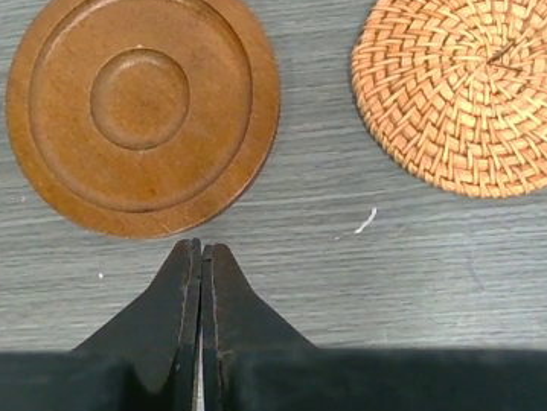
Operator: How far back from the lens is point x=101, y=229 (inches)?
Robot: The depth is 8.9 in.
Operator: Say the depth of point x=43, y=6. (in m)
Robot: The camera is 0.240 m from point x=43, y=6.
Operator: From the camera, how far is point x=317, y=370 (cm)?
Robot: Somewhere near 3.4 cm.
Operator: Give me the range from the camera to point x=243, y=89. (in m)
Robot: Roughly 0.227 m.
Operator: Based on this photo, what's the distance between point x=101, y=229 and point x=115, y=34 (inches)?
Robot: About 3.0 in, straight-line.
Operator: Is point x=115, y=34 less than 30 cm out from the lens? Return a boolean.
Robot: True
